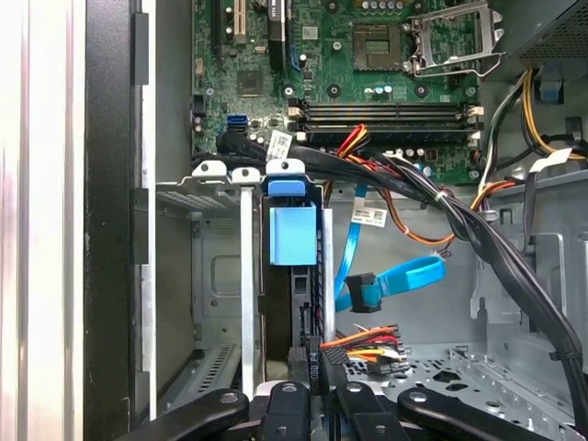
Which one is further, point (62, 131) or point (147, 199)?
point (62, 131)

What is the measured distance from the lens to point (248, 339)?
0.165 m

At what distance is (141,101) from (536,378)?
30.0 centimetres

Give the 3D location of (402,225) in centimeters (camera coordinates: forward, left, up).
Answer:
(29.8, -9.1, -0.1)

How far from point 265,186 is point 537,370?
9.15 inches

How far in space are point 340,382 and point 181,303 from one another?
174 mm

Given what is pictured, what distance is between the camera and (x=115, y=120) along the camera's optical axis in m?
0.148

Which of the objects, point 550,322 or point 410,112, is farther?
point 410,112

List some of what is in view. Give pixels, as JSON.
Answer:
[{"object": "flat blue cable", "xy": [404, 275]}]

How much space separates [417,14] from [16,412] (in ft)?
1.612

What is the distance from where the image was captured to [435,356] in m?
0.313

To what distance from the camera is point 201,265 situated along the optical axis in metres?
0.315

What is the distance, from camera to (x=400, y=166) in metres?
0.261

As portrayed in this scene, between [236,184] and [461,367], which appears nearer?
[236,184]

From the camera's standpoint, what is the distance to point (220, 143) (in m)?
0.273

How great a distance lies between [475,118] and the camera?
0.298 m

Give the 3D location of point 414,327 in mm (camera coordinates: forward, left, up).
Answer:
(321, -109, -91)

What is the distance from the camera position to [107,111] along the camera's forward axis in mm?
148
